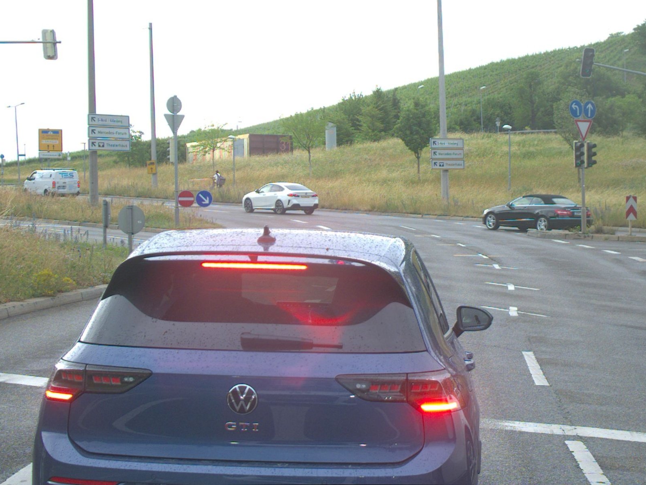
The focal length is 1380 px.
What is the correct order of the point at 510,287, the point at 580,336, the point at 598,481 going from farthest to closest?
1. the point at 510,287
2. the point at 580,336
3. the point at 598,481

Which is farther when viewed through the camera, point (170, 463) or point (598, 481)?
point (598, 481)

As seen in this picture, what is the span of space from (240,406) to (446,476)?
2.53ft

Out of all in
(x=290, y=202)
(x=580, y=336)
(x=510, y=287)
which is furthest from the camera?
(x=290, y=202)

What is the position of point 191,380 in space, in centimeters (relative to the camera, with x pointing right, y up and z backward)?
(-47, -49, -490)

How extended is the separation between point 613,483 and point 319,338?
12.2 ft

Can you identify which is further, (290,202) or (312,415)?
(290,202)

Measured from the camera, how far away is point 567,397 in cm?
1204

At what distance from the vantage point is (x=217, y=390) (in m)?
4.89

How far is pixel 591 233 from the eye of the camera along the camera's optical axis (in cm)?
4390

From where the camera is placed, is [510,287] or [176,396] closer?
[176,396]

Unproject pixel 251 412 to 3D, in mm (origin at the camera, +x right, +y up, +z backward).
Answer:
(-253, -599, -4914)

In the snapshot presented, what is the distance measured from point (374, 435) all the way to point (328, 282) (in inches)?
25.0

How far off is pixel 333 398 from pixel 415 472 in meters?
0.39

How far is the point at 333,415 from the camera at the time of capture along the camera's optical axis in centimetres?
483

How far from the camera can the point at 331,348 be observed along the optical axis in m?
4.97

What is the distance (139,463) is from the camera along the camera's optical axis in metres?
4.91

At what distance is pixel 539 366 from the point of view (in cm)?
1437

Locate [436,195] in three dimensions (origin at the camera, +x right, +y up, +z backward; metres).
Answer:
(5.88, 2.41, -71.43)

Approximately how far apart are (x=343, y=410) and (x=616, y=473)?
4.07 meters

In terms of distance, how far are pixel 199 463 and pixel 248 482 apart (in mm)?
189

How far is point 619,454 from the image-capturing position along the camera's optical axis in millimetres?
9215

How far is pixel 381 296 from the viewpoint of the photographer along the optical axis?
5.02m
